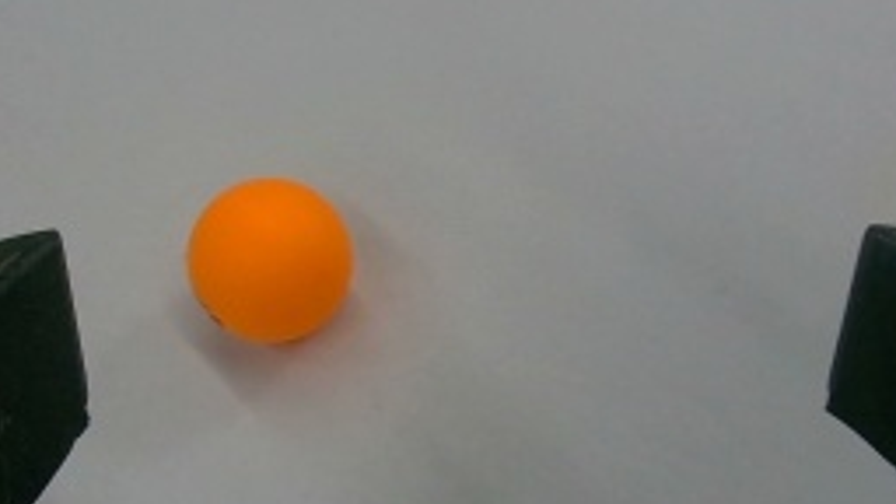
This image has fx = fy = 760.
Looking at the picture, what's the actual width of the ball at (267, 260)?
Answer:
3.8 cm
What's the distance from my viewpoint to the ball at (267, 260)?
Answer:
17.2 cm
